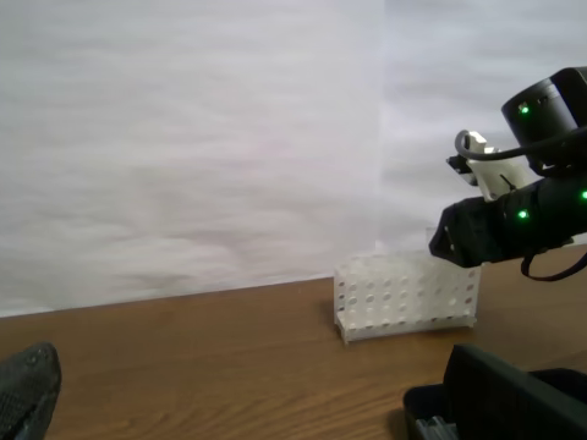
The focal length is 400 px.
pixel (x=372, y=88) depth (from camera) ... 0.612 m
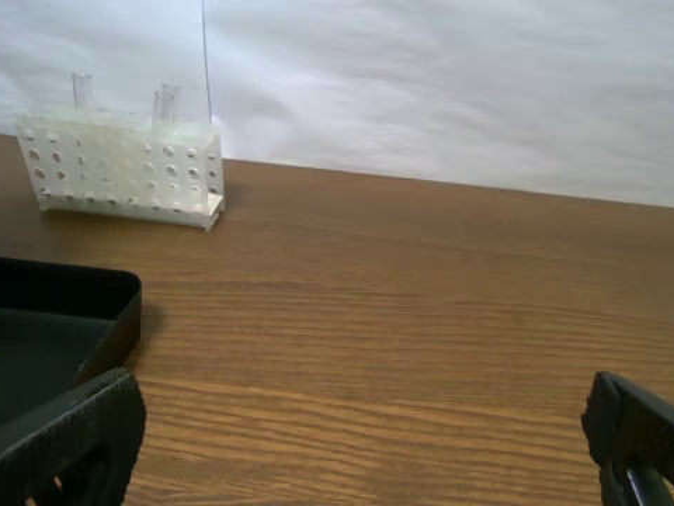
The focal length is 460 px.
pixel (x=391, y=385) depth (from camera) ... 0.325 m
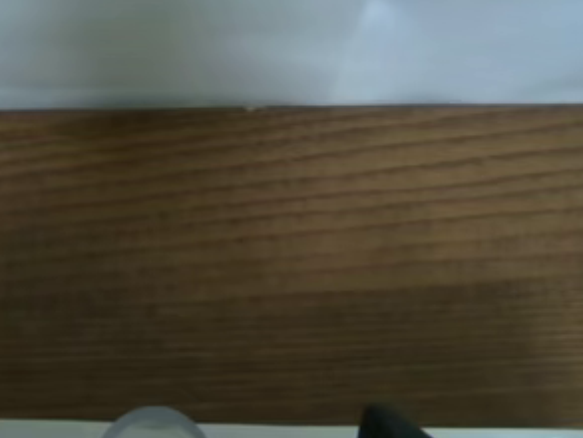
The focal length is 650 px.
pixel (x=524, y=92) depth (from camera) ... 0.283 m
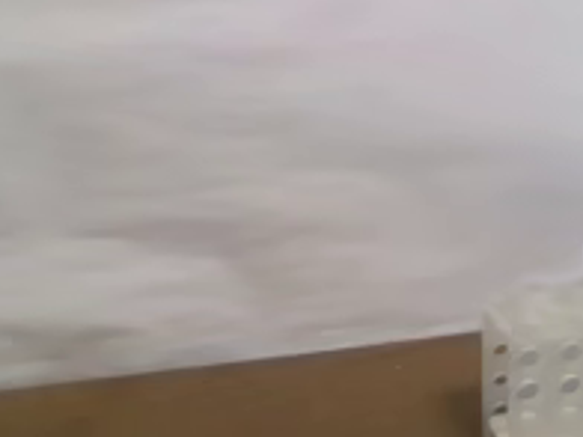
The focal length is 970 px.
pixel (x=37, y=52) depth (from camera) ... 0.584 m
